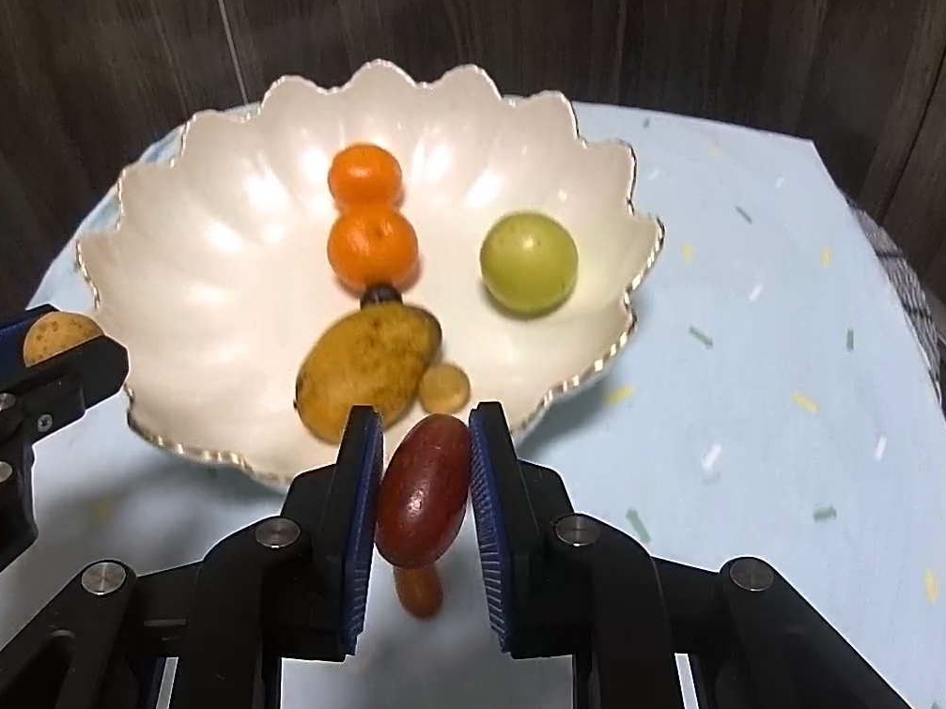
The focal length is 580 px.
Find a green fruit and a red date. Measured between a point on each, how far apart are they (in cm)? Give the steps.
Green fruit: at (526, 252), depth ≈ 26.4 cm
Red date: at (422, 498), depth ≈ 10.8 cm
Difference in the image plane ≈ 7.1 cm
Depth difference = 26.4 − 10.8 = 15.6 cm
Straight-line distance = √(difference in the image plane² + depth difference²) = √(7.1² + 15.6²) = 17.1 cm
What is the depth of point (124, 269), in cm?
27.5
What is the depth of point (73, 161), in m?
0.499
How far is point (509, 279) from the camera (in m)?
0.269
